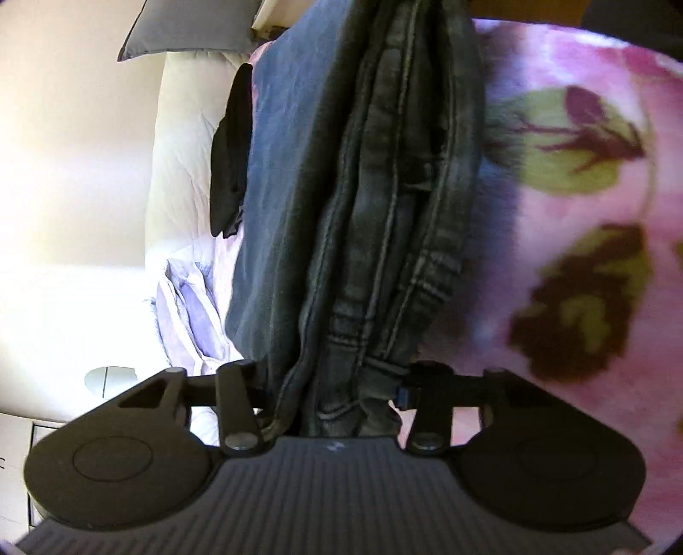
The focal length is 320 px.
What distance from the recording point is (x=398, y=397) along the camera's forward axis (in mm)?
94

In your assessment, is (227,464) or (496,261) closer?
(227,464)

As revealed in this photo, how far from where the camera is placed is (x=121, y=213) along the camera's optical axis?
0.949 meters

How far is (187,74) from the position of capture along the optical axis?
2.197ft

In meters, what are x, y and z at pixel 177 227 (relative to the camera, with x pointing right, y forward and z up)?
(-0.501, 0.896, 0.162)

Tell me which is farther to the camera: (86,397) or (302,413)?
(86,397)

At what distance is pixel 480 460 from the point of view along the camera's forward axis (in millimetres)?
49

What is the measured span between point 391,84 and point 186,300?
3.302 ft

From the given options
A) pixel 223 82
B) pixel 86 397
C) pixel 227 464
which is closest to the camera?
pixel 227 464

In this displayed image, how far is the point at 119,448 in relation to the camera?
0.153 feet

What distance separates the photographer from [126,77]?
708mm

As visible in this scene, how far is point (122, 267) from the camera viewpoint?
1.046 metres

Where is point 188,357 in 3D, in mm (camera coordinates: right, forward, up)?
(-371, 709, -197)

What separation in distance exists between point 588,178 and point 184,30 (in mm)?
993

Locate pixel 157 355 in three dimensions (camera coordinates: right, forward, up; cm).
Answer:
(-49.7, 75.3, -21.4)

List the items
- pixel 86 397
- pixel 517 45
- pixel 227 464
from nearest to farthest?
pixel 227 464
pixel 517 45
pixel 86 397

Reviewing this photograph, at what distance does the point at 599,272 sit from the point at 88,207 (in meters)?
1.315

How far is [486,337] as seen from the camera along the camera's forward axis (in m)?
0.106

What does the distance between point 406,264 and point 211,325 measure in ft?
2.643

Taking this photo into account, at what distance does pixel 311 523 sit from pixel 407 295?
6.4 cm

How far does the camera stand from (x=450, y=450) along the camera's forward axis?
0.181 ft

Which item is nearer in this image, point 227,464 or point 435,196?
point 227,464
